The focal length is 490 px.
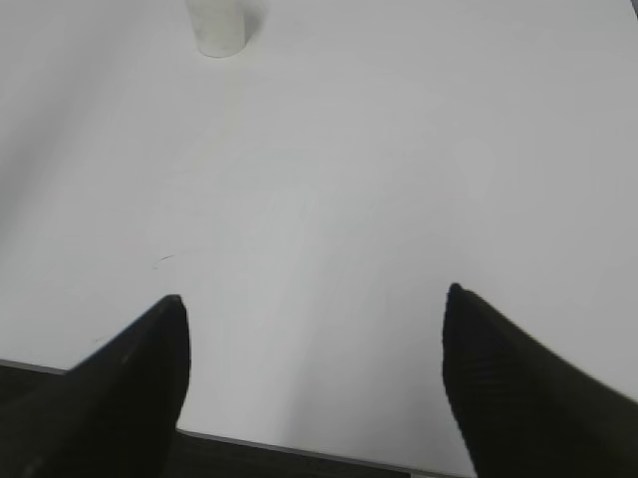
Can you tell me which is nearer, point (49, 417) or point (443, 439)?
point (49, 417)

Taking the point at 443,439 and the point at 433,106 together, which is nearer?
the point at 443,439

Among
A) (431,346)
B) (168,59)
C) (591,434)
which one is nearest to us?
(591,434)

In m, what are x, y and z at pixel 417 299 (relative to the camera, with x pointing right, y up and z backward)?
(0.071, -0.058, -0.362)

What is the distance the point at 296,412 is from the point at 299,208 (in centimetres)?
16.3

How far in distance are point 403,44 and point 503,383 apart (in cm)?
50.7

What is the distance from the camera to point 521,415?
0.081 m

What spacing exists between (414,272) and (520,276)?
0.265 ft

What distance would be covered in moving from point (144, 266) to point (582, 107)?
433 mm

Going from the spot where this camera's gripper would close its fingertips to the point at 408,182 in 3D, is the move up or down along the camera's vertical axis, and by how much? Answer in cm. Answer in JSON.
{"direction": "up", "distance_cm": 5.9}

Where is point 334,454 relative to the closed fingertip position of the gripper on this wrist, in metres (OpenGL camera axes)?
(0.009, -0.118, -0.181)

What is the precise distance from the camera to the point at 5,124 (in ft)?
1.507

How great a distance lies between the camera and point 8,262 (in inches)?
14.78

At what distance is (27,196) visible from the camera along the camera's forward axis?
0.412 metres

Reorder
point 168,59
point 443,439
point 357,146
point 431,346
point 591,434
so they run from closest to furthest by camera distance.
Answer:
point 591,434 → point 443,439 → point 431,346 → point 357,146 → point 168,59

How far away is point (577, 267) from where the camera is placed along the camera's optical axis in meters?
0.380

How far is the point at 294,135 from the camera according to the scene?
45.8 cm

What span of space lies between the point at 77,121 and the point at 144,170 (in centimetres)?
9.5

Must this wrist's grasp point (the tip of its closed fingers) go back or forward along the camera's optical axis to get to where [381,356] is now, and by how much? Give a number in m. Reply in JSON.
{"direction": "forward", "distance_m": 0.216}

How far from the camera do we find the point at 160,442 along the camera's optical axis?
10.1 cm

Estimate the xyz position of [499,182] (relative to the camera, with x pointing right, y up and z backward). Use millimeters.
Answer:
(156, 33, -428)

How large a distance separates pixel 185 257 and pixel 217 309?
53 mm

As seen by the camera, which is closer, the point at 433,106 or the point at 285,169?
the point at 285,169

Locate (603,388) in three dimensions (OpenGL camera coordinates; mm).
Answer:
(45, -27, -78)

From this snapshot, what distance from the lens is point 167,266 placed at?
37.5 centimetres

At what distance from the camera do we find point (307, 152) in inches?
17.57

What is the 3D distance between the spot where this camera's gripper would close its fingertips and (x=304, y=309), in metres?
0.239
